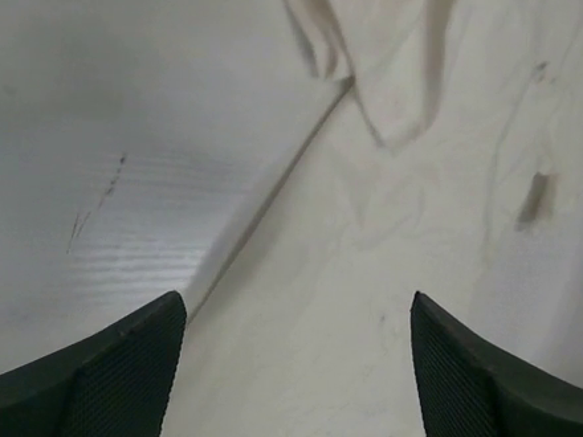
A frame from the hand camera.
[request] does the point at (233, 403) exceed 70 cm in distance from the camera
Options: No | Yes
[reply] No
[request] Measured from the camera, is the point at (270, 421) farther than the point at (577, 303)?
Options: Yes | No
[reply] No
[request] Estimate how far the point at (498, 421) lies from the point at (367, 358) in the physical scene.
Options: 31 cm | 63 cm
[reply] 31 cm
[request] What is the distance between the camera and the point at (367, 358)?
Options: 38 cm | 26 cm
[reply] 38 cm
